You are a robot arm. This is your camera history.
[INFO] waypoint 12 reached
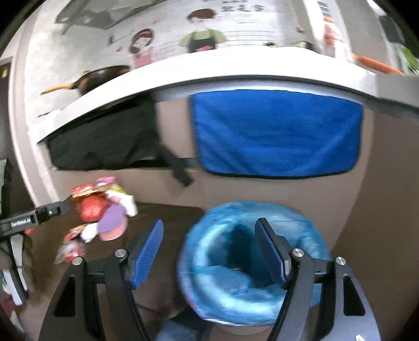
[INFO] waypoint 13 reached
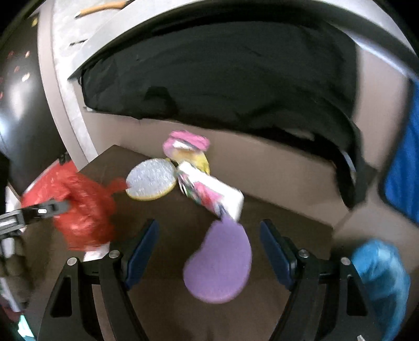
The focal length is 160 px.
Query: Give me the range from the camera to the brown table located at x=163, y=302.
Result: Approximately 14.8 cm.
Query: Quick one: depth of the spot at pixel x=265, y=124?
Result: I'd say 17.9 cm.
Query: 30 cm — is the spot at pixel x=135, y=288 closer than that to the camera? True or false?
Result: true
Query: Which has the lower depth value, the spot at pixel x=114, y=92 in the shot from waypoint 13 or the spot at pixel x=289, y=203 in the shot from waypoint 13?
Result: The spot at pixel x=289, y=203 in the shot from waypoint 13 is closer.
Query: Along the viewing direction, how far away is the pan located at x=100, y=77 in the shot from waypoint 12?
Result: The depth is 49.6 cm.
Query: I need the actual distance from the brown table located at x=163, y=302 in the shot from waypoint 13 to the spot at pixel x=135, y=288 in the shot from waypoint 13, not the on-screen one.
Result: That's roughly 4.1 cm.
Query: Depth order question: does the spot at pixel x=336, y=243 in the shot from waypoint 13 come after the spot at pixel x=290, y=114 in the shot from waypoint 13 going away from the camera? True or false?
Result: true
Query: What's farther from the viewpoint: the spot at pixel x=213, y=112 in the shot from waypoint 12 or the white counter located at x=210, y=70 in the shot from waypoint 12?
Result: I'd go with the spot at pixel x=213, y=112 in the shot from waypoint 12.
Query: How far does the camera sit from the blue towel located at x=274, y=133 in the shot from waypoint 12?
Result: Looks like 26.5 cm.
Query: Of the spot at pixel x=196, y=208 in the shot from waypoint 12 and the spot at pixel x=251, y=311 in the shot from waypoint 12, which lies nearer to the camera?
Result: The spot at pixel x=251, y=311 in the shot from waypoint 12, by the look of it.
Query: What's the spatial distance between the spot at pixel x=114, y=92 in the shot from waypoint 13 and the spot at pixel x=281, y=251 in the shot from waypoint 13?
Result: My estimate is 38.9 cm.
